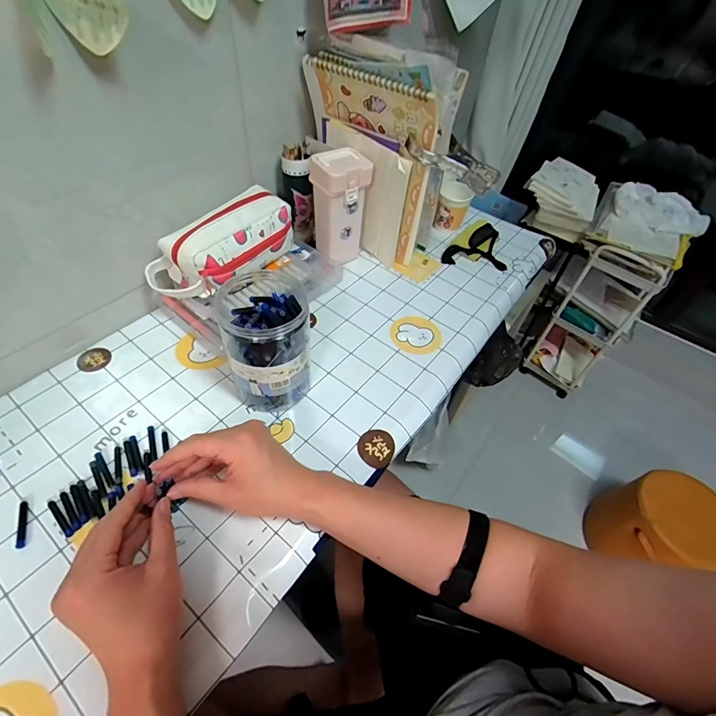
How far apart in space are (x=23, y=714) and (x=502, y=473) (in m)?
1.543

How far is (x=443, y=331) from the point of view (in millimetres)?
622

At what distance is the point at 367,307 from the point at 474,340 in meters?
0.181

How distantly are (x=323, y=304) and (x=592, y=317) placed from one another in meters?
1.121

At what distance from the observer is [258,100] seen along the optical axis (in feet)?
1.847

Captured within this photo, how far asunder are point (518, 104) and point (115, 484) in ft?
5.023

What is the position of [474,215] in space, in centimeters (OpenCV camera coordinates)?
(26.2, -31.9, 87.3)

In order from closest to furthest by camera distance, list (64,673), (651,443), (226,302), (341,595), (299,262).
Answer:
(64,673)
(226,302)
(299,262)
(341,595)
(651,443)

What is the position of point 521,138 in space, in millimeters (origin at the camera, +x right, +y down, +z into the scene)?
(582, -781, 1383)

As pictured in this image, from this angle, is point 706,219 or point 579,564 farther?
point 706,219

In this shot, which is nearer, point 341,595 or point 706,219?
point 341,595

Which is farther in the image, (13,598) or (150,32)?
(150,32)

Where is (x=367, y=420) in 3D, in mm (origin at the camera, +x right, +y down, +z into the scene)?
(12, 81, 506)

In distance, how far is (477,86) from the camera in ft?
3.851

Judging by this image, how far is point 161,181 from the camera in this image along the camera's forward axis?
1.689 ft

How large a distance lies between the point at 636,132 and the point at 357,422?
70.81 inches

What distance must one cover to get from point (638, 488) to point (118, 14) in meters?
1.374

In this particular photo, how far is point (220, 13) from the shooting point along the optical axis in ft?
1.506

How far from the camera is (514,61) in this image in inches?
46.42

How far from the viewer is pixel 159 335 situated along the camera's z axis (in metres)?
0.566

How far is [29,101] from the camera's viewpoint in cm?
36.6

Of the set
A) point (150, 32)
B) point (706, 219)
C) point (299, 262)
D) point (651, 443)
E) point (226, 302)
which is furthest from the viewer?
point (651, 443)

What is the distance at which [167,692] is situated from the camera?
0.952 feet
